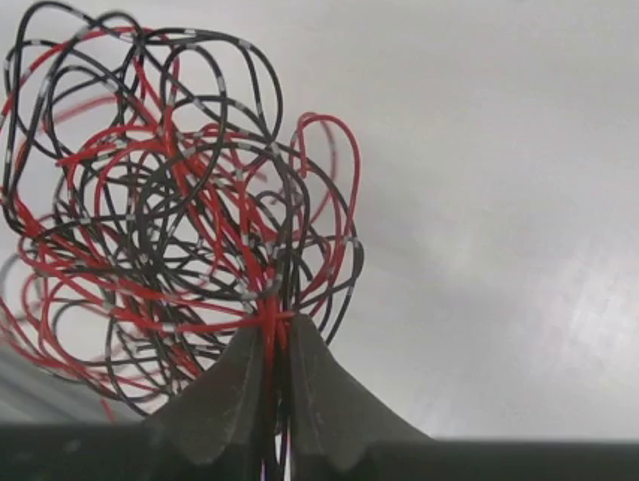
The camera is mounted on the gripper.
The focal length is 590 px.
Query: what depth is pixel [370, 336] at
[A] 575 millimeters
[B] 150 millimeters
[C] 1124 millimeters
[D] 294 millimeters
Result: D
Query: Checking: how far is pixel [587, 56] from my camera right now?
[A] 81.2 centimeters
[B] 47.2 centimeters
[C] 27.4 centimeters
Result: C
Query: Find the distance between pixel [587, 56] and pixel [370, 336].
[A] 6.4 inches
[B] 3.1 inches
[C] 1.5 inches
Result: A
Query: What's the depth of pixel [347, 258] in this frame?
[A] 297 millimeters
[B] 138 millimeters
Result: A
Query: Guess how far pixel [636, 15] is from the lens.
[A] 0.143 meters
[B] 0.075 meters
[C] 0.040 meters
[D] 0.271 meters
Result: D
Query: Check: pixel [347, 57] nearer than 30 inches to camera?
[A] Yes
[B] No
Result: A
